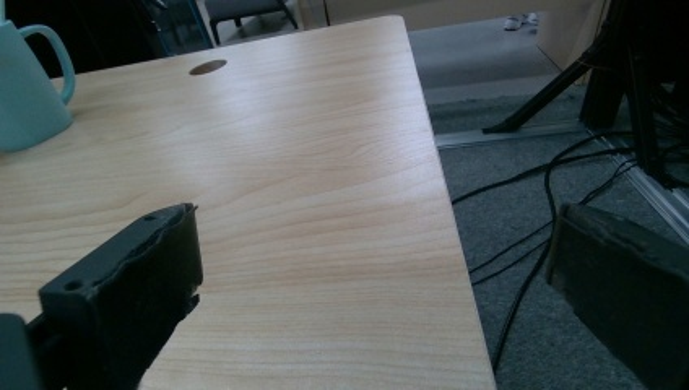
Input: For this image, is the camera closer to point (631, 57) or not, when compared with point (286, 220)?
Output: no
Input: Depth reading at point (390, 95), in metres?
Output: 0.288 m
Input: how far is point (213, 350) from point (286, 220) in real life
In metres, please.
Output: 0.074 m
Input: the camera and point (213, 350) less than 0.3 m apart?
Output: yes
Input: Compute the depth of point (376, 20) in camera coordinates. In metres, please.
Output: 0.471 m
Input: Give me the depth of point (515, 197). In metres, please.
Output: 1.072 m
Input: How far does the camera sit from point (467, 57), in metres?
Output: 1.915 m
